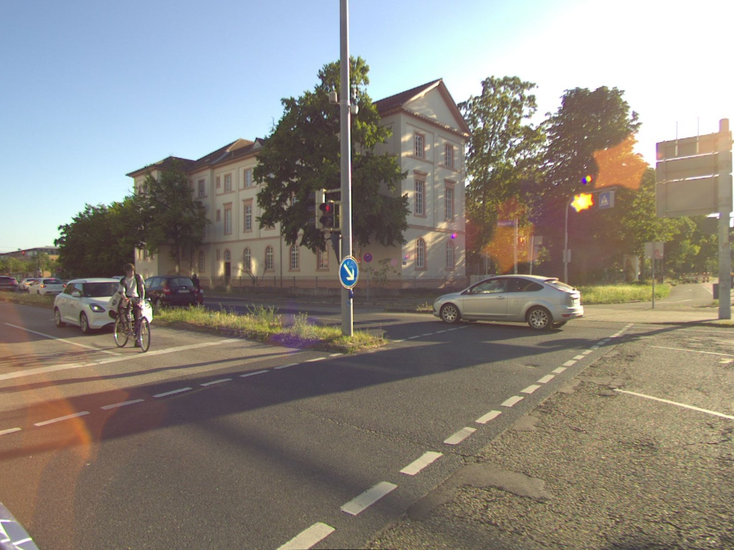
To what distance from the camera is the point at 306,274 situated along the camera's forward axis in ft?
125

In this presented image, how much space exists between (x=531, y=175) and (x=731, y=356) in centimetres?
3400

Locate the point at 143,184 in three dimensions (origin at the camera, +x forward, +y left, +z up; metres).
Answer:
(49.53, 24.65, 9.69)

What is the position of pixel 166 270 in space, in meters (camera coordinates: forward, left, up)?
(48.27, 21.53, 0.49)

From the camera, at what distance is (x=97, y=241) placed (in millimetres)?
55228

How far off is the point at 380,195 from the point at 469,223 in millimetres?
17092

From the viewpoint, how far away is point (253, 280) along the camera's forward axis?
1551 inches

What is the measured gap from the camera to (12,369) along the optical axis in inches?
290

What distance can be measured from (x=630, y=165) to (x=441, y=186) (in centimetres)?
1438

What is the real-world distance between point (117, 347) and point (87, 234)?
57911mm

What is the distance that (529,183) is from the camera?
39243 mm

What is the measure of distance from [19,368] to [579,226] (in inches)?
1526

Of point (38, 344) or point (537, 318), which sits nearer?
point (38, 344)

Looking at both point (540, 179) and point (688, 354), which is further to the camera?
point (540, 179)

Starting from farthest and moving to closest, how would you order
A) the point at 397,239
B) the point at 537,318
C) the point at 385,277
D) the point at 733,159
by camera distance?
the point at 385,277
the point at 397,239
the point at 733,159
the point at 537,318

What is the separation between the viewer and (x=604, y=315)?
11878mm

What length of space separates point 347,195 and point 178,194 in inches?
1062

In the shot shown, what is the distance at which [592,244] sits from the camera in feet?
117

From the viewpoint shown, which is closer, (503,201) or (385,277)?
(385,277)

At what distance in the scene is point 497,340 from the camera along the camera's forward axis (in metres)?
10.1

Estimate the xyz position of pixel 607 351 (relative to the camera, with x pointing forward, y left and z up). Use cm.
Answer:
(876, -449, -138)

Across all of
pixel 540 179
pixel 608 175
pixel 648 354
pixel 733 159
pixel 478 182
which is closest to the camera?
pixel 648 354

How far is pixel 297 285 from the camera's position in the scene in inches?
1525
